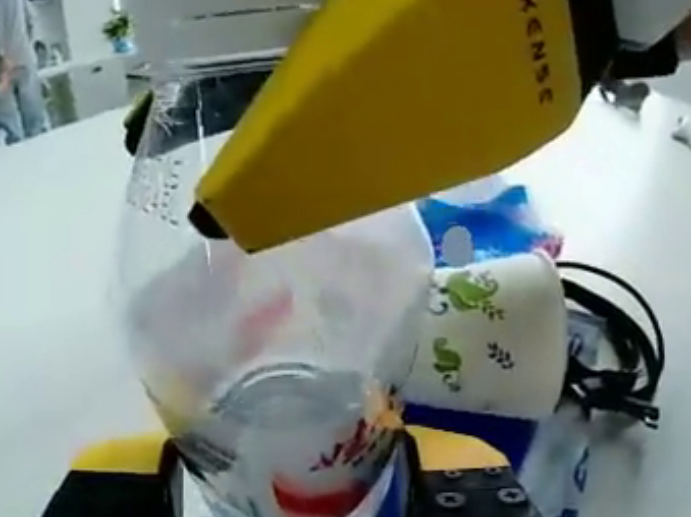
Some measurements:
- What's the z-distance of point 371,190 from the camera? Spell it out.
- two inches
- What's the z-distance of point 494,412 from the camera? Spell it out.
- six inches
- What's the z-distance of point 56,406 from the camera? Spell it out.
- seven inches
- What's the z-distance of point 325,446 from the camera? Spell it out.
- three inches
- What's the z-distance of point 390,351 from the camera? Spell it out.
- three inches
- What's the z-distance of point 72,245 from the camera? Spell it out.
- thirteen inches
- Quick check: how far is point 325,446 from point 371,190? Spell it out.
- two inches
